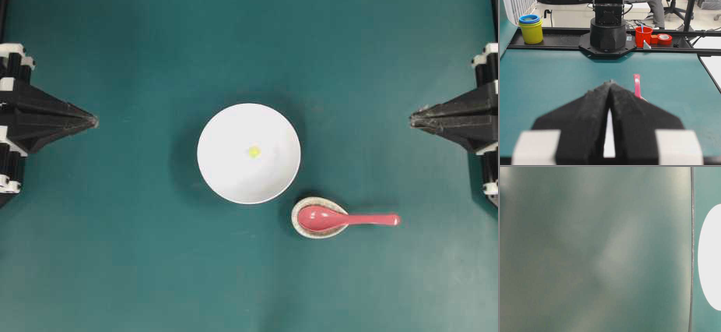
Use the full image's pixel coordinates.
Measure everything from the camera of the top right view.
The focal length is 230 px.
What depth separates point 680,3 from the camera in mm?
3662

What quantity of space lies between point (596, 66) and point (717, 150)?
38.5 centimetres

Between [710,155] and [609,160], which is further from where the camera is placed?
[710,155]

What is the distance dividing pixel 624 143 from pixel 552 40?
0.801 meters

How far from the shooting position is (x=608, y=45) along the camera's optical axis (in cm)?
72.2

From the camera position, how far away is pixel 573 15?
1438 millimetres

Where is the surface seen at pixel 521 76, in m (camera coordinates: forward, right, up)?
(0.618, -0.242, 0.015)

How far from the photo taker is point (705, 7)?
3.598 meters

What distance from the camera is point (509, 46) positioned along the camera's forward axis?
741mm

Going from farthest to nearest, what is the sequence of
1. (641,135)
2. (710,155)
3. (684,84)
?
(684,84)
(710,155)
(641,135)

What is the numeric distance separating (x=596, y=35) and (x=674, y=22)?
2.677 meters

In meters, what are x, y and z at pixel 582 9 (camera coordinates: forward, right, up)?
(1.410, -0.170, 0.452)

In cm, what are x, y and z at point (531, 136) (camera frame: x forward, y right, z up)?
(6.5, -2.2, -1.6)

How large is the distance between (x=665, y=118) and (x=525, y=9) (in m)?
1.046

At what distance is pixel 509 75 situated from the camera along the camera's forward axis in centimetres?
62.2

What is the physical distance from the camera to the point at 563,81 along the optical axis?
0.611m

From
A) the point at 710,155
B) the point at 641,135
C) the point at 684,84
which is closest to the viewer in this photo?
the point at 641,135

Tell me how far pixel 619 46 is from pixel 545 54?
0.787 ft

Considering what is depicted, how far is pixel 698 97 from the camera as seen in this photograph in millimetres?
584

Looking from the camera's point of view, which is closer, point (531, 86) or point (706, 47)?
point (531, 86)

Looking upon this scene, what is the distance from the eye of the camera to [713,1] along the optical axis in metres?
3.542

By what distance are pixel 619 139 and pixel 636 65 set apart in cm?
62.8

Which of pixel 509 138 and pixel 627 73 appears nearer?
pixel 509 138
